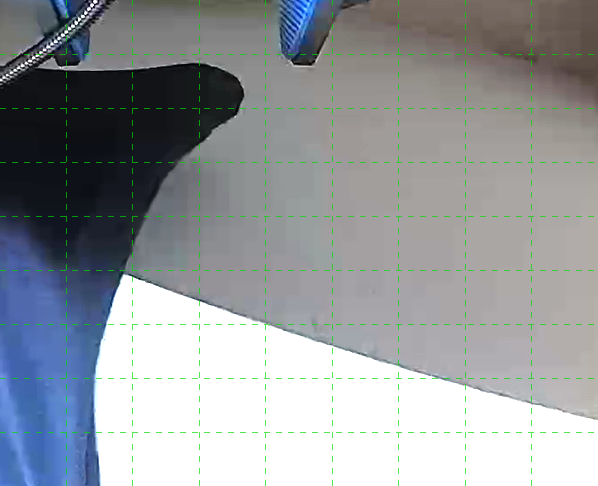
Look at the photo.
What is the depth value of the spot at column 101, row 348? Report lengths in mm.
100
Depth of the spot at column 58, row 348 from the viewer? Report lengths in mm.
100
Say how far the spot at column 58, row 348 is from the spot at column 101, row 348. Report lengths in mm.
10
